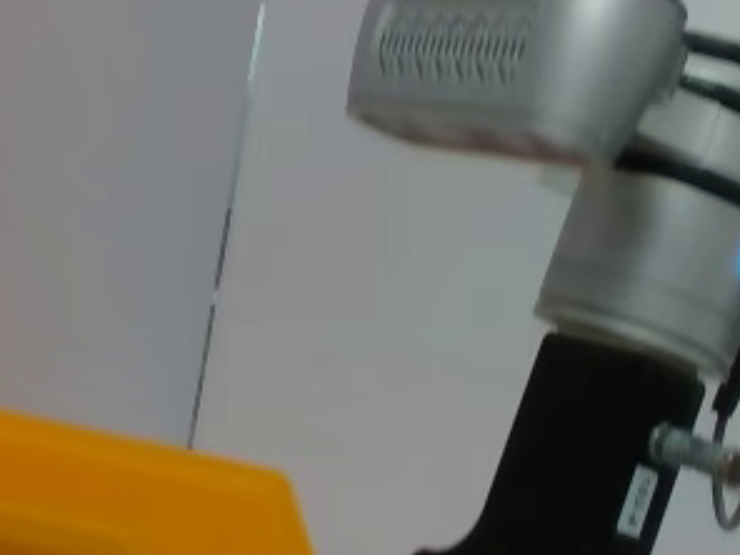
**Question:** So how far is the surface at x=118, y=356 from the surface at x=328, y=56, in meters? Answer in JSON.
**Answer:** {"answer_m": 0.214}

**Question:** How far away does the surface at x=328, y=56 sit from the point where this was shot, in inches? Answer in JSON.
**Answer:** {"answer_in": 35.1}

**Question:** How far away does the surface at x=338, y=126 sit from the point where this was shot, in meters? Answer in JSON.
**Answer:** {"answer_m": 0.890}

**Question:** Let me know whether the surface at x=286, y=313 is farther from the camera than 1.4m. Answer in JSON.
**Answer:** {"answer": false}

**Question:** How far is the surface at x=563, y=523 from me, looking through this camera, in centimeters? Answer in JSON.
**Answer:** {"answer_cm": 44.1}

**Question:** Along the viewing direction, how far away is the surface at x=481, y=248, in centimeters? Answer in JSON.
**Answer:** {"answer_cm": 87.0}

